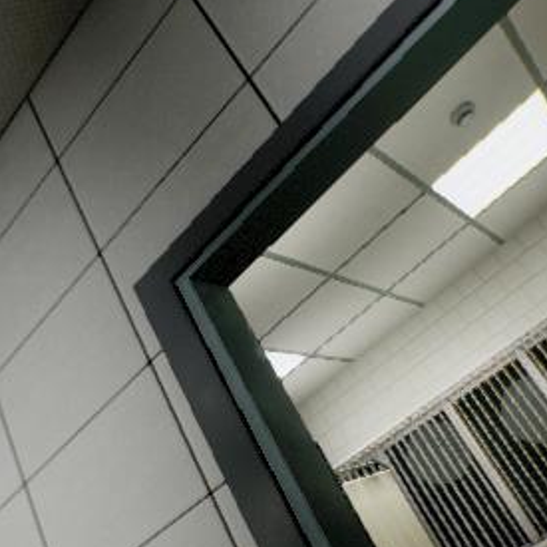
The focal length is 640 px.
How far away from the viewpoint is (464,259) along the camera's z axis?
6342 millimetres

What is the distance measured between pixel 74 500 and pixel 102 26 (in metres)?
1.77

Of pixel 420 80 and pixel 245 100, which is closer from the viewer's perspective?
pixel 420 80

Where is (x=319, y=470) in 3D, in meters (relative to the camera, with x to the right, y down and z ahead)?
(0.14, 0.59, 1.82)

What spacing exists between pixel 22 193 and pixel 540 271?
5.10m

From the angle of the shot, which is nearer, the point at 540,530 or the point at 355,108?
the point at 355,108

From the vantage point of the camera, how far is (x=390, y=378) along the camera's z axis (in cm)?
694

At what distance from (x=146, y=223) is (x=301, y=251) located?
103 inches

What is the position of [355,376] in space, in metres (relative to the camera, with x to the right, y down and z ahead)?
(0.94, 1.22, 7.20)

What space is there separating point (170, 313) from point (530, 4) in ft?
9.89

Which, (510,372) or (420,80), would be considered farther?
(510,372)

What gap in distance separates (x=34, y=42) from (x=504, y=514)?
585 centimetres

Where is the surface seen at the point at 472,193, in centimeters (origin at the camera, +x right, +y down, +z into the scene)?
(162, -61, 533)

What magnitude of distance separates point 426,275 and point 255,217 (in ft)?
14.8

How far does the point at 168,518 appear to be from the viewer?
194cm

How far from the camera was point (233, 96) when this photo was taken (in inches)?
81.6

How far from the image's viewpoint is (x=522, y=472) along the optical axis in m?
6.14

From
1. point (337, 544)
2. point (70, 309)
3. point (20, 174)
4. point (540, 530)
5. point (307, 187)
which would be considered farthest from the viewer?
point (540, 530)

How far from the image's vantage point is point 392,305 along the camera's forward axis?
640cm

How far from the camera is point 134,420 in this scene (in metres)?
2.09

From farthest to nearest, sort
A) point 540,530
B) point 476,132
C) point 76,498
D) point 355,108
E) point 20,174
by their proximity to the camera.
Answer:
1. point 540,530
2. point 476,132
3. point 20,174
4. point 76,498
5. point 355,108

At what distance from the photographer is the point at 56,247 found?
2493 millimetres

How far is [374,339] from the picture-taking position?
6922 mm
